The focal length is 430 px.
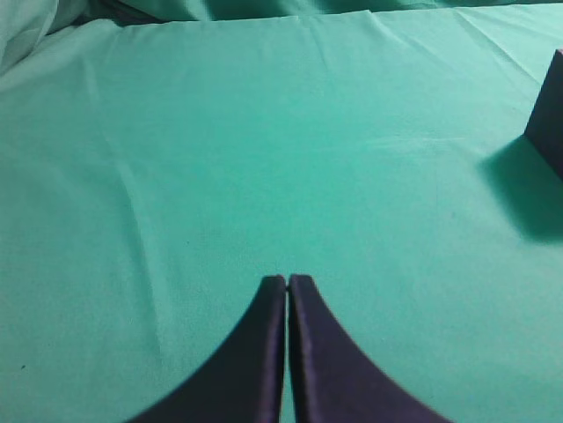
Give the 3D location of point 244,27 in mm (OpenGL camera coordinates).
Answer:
(-49, 227, -583)

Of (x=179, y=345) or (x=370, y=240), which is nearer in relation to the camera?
(x=179, y=345)

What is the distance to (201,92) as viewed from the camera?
47.1cm

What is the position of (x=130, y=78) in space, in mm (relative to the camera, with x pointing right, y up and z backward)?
(-171, 133, -492)

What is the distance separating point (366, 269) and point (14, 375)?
218 mm

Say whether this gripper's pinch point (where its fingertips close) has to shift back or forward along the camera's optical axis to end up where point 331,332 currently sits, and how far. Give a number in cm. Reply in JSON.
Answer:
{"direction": "back", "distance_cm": 3.4}

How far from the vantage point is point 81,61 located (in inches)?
20.70

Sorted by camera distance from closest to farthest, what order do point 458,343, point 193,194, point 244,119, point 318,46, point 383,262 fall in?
point 458,343 < point 383,262 < point 193,194 < point 244,119 < point 318,46

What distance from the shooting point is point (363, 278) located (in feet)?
0.919

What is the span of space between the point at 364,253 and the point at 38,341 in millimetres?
211

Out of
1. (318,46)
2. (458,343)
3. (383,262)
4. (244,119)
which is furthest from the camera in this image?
(318,46)

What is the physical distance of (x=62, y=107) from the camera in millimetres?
450

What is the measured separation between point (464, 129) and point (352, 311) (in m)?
0.225

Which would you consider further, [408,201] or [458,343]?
[408,201]

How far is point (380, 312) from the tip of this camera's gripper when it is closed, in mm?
157

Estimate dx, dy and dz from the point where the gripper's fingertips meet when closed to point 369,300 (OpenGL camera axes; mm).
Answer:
(52, -32, -147)

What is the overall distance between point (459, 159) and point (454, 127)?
0.048 m

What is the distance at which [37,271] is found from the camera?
300 millimetres

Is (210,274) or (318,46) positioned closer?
(210,274)

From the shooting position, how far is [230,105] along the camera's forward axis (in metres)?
0.449

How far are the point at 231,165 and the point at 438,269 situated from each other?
188 millimetres

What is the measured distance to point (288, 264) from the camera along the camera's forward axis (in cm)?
29.2

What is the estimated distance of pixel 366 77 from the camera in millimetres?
478

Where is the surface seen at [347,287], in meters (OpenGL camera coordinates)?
(0.042, -0.058, -0.276)

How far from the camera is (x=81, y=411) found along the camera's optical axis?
231 millimetres

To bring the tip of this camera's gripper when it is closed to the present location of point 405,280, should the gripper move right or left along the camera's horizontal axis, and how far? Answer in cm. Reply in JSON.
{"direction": "right", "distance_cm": 7.7}

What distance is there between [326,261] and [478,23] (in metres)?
0.445
